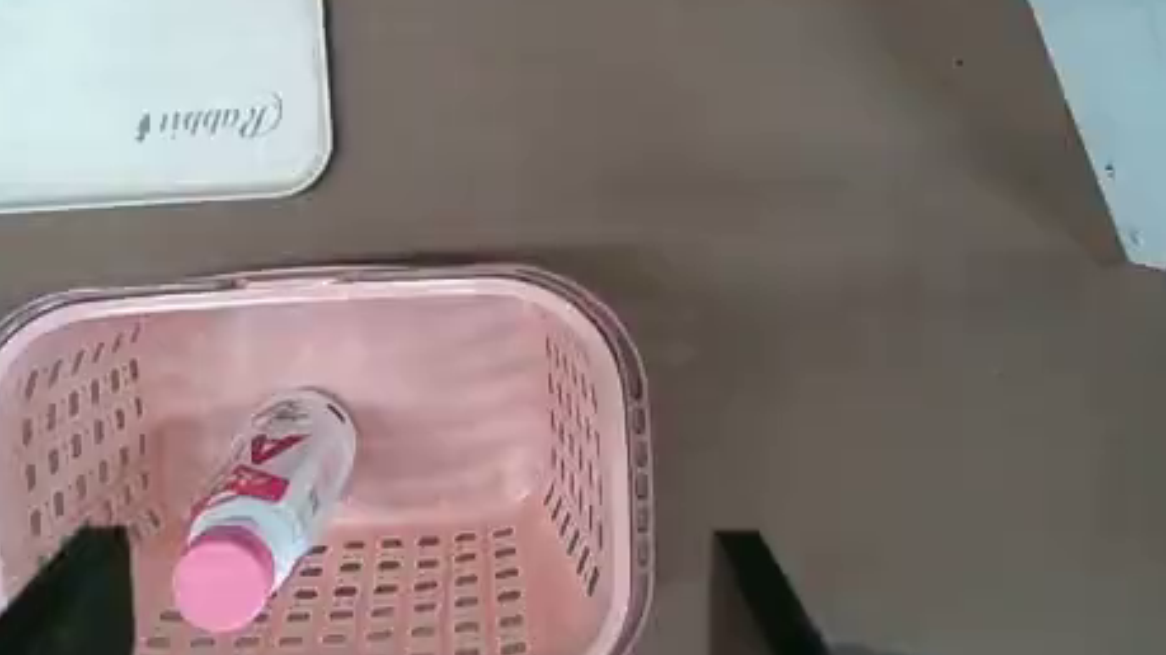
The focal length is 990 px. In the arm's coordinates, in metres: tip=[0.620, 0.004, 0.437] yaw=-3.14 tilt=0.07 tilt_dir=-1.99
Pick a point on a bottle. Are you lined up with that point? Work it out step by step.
Bottle: at (262, 514)
Spot straight below the gripper: (457, 264)
Gap right in the picture ≈ -0.082 m
Gap up in the picture ≈ -0.090 m
Picture right, in the arm's axes = (cos(yaw), sin(yaw)) = (cos(-3.14), sin(-3.14)) = (-1.000, -0.002)
Picture up, in the arm's axes = (-sin(yaw), cos(yaw)) = (0.002, -1.000)
Move = gap right · picture right + gap up · picture up = -0.082 · (-1.000, -0.002) + (-0.090) · (0.002, -1.000) = (0.082, 0.090) m
New position = tip + move = (0.620, 0.004) + (0.082, 0.090) = (0.702, 0.094) m
Distance to move = √(0.082² + 0.090²) = 0.122 m
Lined up (within 0.02 m)? 0.122 ≥ 0.02, so no
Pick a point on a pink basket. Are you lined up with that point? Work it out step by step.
Pink basket: at (478, 577)
Spot straight below the gripper: (457, 264)
Gap right in the picture ≈ 0.012 m
Gap up in the picture ≈ -0.164 m
Picture right, in the arm's axes = (cos(yaw), sin(yaw)) = (cos(-3.14), sin(-3.14)) = (-1.000, -0.002)
Picture up, in the arm's axes = (-sin(yaw), cos(yaw)) = (0.002, -1.000)
Move = gap right · picture right + gap up · picture up = 0.012 · (-1.000, -0.002) + (-0.164) · (0.002, -1.000) = (-0.012, 0.164) m
New position = tip + move = (0.620, 0.004) + (-0.012, 0.164) = (0.608, 0.168) m
Distance to move = √((-0.012)² + 0.164²) = 0.164 m
Lined up (within 0.02 m)? 0.164 ≥ 0.02, so no
